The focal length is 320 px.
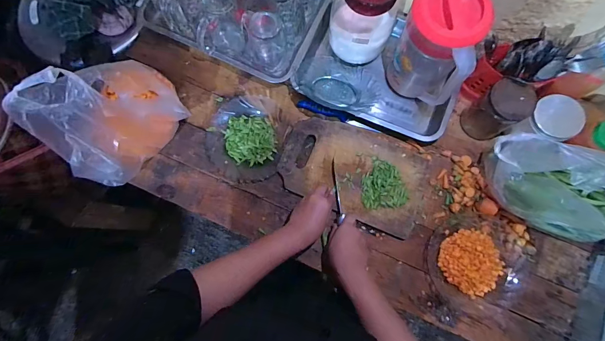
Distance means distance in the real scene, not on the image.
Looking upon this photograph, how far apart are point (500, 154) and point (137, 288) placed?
1445mm

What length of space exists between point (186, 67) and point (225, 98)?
11.4cm

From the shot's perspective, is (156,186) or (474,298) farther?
(156,186)

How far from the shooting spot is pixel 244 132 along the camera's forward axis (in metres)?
0.694

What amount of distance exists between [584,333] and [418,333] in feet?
2.302

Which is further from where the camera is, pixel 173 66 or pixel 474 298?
pixel 173 66

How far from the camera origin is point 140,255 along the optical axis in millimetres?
1375

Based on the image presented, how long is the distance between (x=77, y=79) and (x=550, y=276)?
0.933 m

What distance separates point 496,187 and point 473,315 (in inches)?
9.88

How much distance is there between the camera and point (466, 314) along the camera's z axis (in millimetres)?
641

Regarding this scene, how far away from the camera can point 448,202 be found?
26.73 inches

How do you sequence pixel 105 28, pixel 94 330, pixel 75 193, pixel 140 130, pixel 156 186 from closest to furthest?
pixel 140 130 < pixel 156 186 < pixel 105 28 < pixel 75 193 < pixel 94 330

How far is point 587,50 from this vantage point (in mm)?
557

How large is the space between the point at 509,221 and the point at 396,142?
10.88 inches

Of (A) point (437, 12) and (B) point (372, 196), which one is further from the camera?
(B) point (372, 196)

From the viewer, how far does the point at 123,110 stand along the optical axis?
23.78 inches

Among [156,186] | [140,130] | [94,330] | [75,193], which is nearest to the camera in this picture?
[140,130]

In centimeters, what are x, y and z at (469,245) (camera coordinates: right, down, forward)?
(33.2, 14.9, 64.1)

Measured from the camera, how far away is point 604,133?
60.4cm

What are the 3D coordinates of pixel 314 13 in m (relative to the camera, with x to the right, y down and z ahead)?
(0.027, -0.360, 0.738)

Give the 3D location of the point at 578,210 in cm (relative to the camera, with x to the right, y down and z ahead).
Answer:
(45.7, 6.7, 53.3)

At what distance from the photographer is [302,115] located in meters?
0.726

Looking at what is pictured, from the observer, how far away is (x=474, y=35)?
50.3cm
